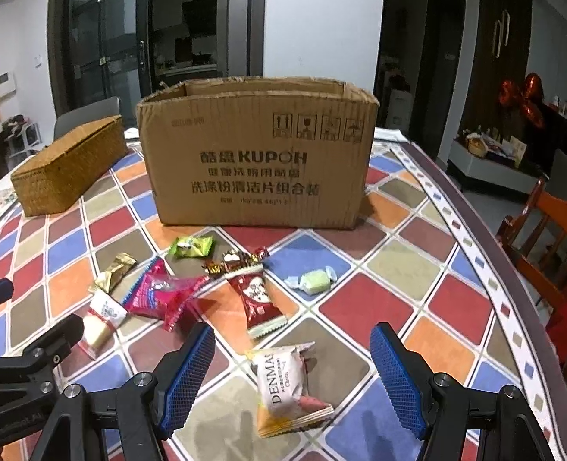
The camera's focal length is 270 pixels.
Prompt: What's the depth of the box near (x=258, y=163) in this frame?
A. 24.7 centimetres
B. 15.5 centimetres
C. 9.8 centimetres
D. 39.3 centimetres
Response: A

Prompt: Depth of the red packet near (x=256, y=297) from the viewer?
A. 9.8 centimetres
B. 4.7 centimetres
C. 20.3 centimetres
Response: C

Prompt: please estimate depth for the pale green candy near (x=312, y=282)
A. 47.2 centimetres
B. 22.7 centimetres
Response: B

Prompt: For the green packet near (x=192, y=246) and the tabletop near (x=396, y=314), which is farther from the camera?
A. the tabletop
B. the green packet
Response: B

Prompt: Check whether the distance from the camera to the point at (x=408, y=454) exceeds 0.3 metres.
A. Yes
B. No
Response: B

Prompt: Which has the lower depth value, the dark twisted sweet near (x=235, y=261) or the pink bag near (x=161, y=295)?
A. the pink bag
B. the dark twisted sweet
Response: A

